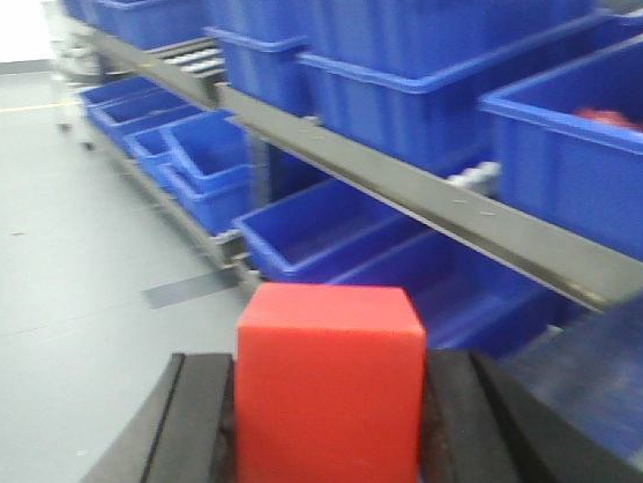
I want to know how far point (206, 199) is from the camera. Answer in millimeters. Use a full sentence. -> The z-distance from the camera to point (206, 199) is 1845 millimeters.
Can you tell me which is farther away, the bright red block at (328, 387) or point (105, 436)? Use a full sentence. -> Between point (105, 436) and the bright red block at (328, 387), the one that lies farther from the camera is point (105, 436).
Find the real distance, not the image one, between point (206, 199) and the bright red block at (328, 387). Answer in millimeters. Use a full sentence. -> The straight-line distance between point (206, 199) and the bright red block at (328, 387) is 1784 millimeters.
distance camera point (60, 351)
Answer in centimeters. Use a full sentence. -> The distance between the lens and point (60, 351) is 179.4 centimeters.
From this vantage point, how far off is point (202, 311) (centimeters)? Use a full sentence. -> The range from the camera to point (202, 311) is 198.7 centimeters.
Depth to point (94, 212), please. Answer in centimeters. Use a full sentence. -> The distance from the camera to point (94, 212) is 274.1 centimeters.
